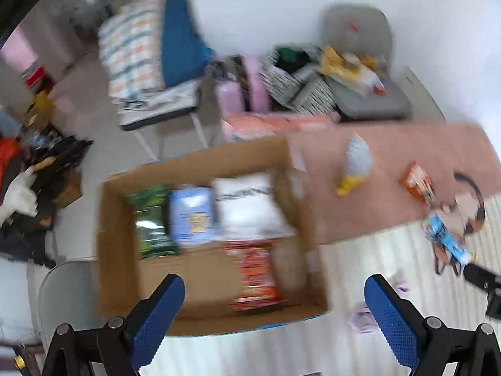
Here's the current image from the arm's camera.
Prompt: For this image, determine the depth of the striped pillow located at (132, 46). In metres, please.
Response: Estimated at 0.598 metres.

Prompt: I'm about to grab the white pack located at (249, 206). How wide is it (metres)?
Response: I'd estimate 0.093 metres.

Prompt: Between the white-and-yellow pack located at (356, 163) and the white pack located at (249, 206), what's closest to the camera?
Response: That's the white pack.

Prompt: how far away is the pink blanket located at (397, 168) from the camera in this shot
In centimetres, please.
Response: Around 40.6 centimetres.

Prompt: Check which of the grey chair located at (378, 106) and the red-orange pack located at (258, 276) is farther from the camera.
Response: The grey chair is more distant.

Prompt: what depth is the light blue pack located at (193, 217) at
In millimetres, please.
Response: Approximately 348 millimetres.

